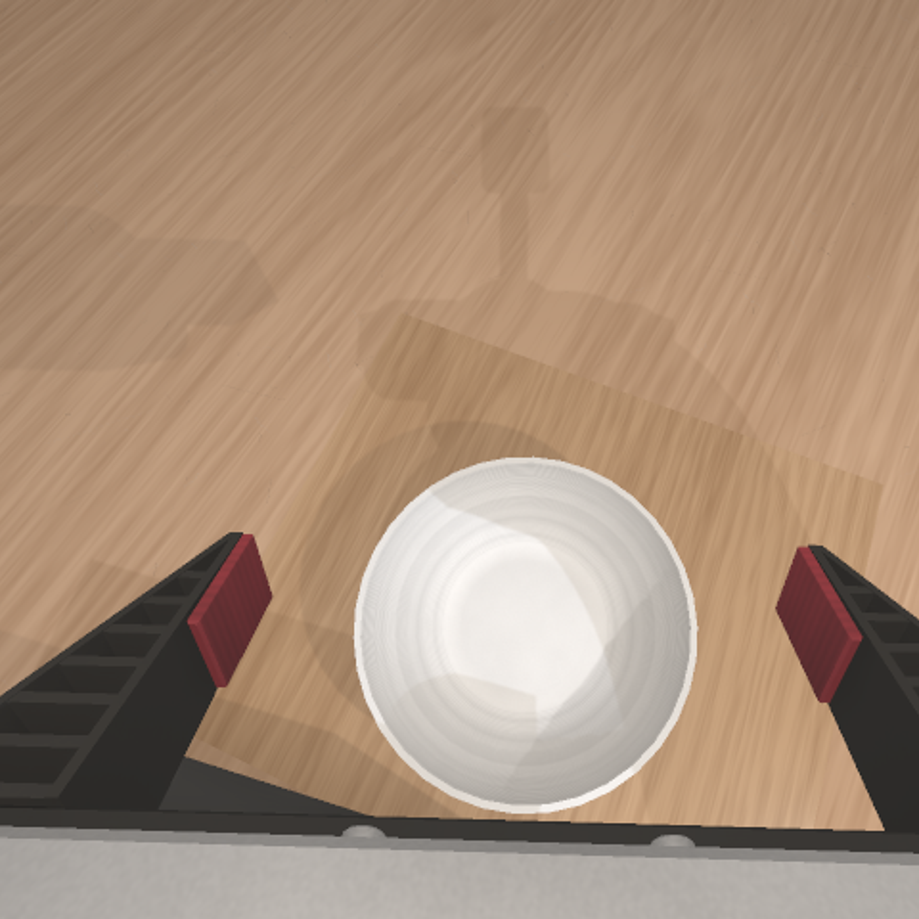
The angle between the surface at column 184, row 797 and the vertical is 0 degrees.
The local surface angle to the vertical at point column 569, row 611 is 90 degrees.
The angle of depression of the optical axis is 69 degrees.
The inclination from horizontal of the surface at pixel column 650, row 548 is 58 degrees.
